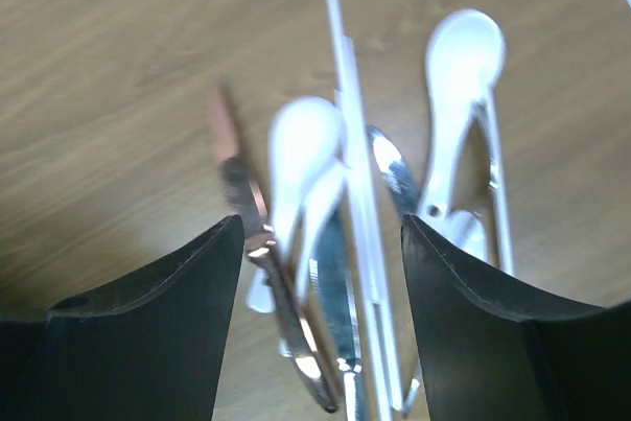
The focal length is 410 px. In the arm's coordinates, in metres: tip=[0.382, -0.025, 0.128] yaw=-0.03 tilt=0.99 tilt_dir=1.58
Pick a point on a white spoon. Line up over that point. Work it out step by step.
White spoon: pixel (307, 127)
Spot straight below the gripper: (340, 224)
Offset right in the image: about -0.018 m
Offset up in the image: about 0.057 m
Image right, in the arm's axes = (cos(yaw), sin(yaw)) = (cos(-0.03), sin(-0.03)) = (1.000, -0.030)
Image up, in the arm's axes = (-sin(yaw), cos(yaw)) = (0.030, 1.000)
Move = offset right * image right + offset up * image up = -0.018 * (1.000, -0.030) + 0.057 * (0.030, 1.000) = (-0.016, 0.058) m
New position = tip + move = (0.382, -0.025) + (-0.016, 0.058) = (0.366, 0.033) m
Length of the move = sqrt((-0.016)^2 + 0.058^2) = 0.060 m
Lined up before moving (within 0.02 m)? 0.060 >= 0.02, so no
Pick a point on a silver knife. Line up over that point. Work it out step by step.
Silver knife: pixel (330, 264)
Spot straight below the gripper: (340, 224)
Offset right in the image: about -0.006 m
Offset up in the image: about -0.025 m
Image right, in the arm's axes = (cos(yaw), sin(yaw)) = (cos(-0.03), sin(-0.03)) = (1.000, -0.030)
Image up, in the arm's axes = (-sin(yaw), cos(yaw)) = (0.030, 1.000)
Move = offset right * image right + offset up * image up = -0.006 * (1.000, -0.030) + (-0.025) * (0.030, 1.000) = (-0.007, -0.025) m
New position = tip + move = (0.382, -0.025) + (-0.007, -0.025) = (0.375, -0.050) m
Length of the move = sqrt((-0.007)^2 + (-0.025)^2) = 0.026 m
Lined up before moving (within 0.02 m)? 0.026 >= 0.02, so no
